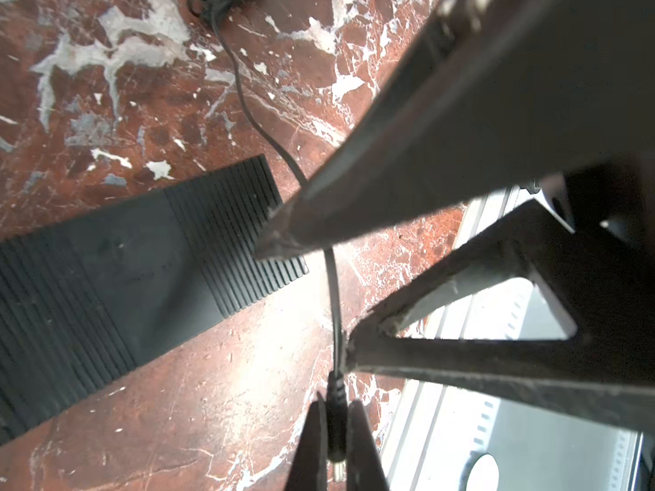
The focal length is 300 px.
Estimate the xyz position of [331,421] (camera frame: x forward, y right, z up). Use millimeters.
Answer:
(87, 1, -47)

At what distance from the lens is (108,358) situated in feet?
0.426

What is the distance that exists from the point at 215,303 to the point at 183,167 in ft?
0.234

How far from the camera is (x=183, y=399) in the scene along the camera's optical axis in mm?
168

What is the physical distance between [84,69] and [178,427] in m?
0.174

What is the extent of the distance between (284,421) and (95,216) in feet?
0.495

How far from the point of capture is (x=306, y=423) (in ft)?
0.268

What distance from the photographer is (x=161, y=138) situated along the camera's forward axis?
16.1 cm

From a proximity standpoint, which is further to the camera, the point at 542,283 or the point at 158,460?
the point at 158,460

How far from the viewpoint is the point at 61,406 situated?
12.3cm

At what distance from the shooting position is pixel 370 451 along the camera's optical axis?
0.234 ft

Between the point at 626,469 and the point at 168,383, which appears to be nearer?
the point at 168,383

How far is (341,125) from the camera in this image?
21.2 centimetres

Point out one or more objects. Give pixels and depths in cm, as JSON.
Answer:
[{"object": "plug", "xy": [335, 425], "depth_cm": 8.6}]

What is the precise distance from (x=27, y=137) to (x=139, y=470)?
0.518 feet

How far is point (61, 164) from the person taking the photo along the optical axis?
0.143 m

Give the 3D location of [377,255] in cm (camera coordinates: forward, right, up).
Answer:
(22.8, 3.8, -0.7)

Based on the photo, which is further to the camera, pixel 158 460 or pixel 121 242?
pixel 158 460
